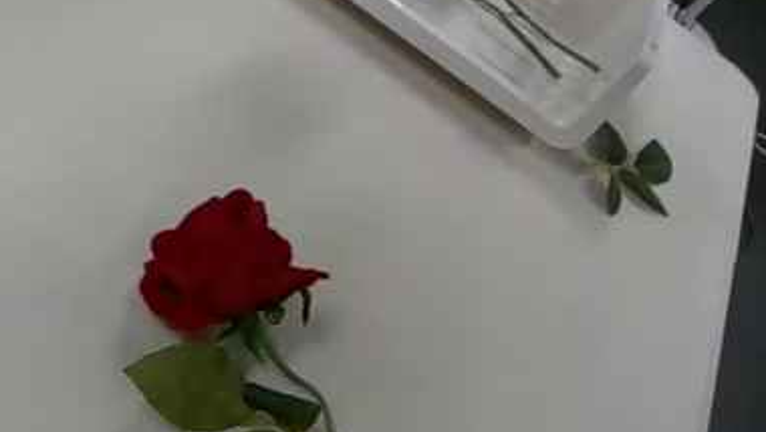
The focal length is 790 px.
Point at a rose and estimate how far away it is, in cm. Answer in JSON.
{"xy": [230, 257], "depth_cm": 40.9}
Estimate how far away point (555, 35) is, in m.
0.851
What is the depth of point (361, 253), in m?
0.530
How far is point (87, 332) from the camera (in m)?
0.409
